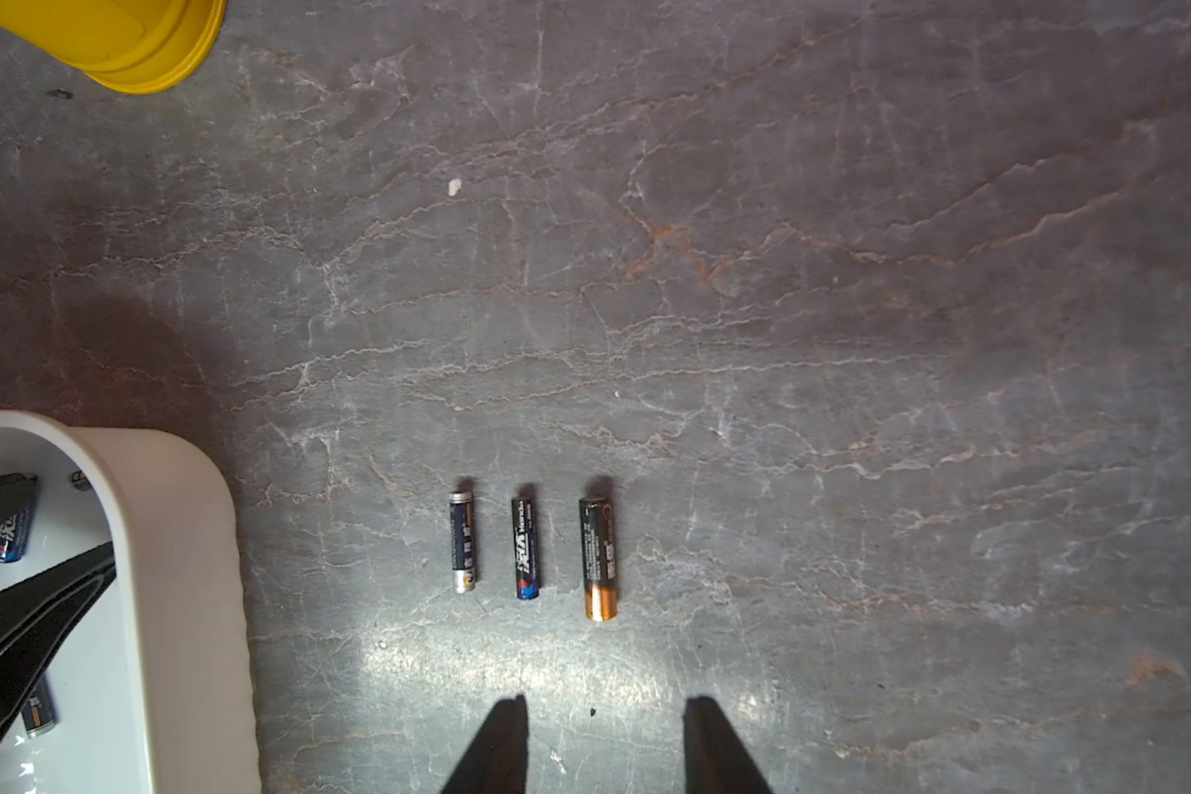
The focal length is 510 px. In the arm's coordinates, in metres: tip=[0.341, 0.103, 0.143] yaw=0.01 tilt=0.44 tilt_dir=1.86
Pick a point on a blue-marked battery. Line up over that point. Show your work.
Blue-marked battery: at (13, 534)
Where the gripper would land: (639, 550)
Error right in the image ~ -0.311 m
Error up in the image ~ -0.001 m
Image right, in the arm's axes = (cos(yaw), sin(yaw)) = (cos(0.01), sin(0.01)) = (1.000, 0.010)
Image up, in the arm's axes = (-sin(yaw), cos(yaw)) = (-0.010, 1.000)
Move = error right * image right + error up * image up = -0.311 * (1.000, 0.010) + (-0.001) * (-0.010, 1.000) = (-0.311, -0.004) m
New position = tip + move = (0.341, 0.103) + (-0.311, -0.004) = (0.030, 0.099) m
Distance to move = sqrt((-0.311)**2 + (-0.004)**2) = 0.311 m
Lined up to begin with (within 0.02 m)? 0.311 >= 0.02, so no
